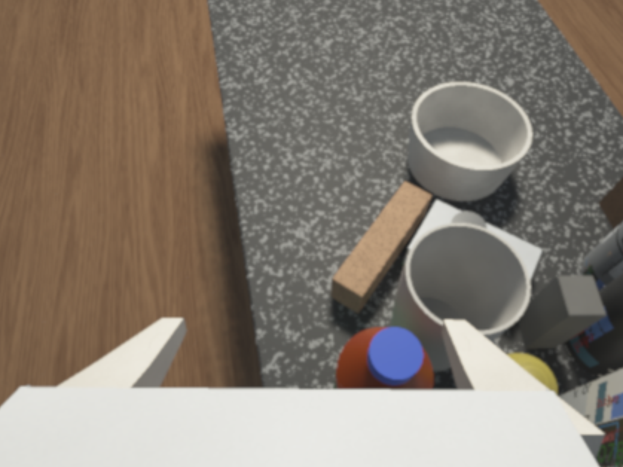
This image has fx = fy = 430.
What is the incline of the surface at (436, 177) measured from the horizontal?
83°

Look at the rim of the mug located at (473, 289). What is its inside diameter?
82 mm

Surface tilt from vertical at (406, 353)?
90°

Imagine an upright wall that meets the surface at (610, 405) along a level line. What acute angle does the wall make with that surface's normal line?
90°

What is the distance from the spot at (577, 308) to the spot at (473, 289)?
81 mm

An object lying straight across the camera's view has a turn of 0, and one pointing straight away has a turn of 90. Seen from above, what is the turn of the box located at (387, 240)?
55°

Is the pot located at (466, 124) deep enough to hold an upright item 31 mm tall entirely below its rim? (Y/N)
Y

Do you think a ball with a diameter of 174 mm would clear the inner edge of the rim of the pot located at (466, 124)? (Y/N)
N

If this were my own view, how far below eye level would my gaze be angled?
57°

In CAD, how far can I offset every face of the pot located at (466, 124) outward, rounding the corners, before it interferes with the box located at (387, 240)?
30 mm

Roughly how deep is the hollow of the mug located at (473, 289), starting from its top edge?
114 mm

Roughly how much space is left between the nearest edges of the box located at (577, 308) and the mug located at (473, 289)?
44 mm

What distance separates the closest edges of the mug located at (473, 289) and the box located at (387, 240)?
24 mm

